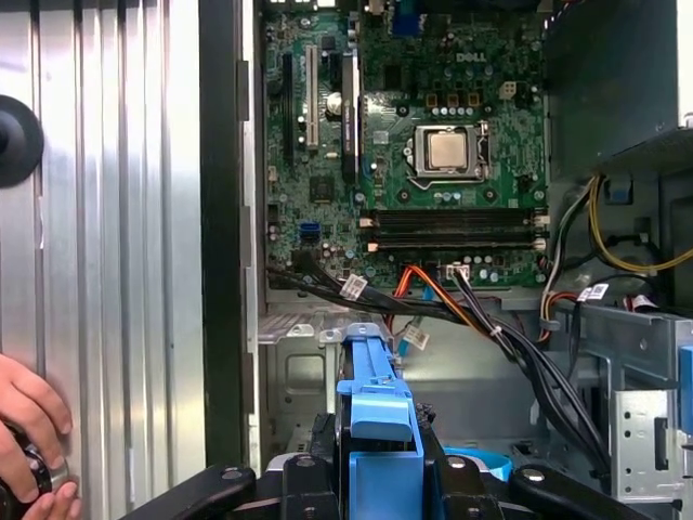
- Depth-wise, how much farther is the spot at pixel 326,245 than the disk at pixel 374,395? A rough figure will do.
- By about 24 cm.
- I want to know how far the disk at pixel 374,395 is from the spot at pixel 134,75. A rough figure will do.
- My estimate is 39 cm.
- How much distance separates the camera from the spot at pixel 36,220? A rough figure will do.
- Maybe 39 cm.
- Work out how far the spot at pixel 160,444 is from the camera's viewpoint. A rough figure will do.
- It's about 39 cm away.
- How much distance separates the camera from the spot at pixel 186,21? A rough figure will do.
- Estimated at 39 cm.
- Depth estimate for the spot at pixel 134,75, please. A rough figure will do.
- 39 cm or so.
